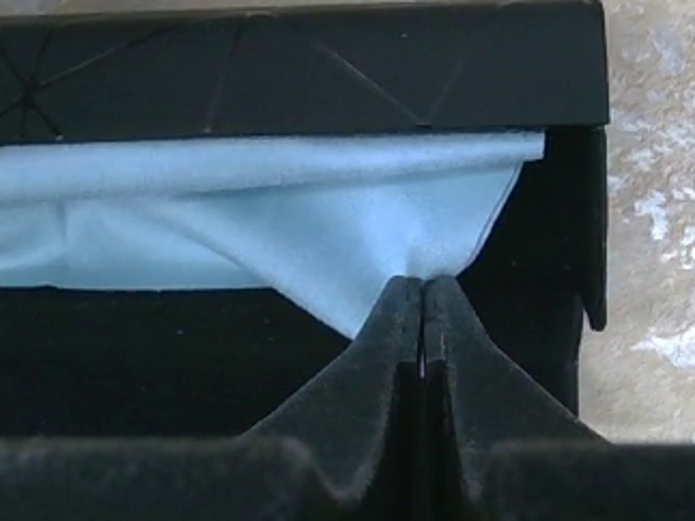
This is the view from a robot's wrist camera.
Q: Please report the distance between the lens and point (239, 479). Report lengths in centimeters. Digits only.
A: 3.5
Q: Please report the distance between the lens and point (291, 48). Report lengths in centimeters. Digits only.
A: 12.7
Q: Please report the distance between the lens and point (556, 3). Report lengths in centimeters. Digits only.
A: 12.0
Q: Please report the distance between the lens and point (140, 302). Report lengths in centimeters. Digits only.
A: 16.9
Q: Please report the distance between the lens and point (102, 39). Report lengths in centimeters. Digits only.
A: 13.1
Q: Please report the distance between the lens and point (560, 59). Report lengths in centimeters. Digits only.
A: 12.1
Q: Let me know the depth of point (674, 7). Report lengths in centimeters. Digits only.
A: 14.3
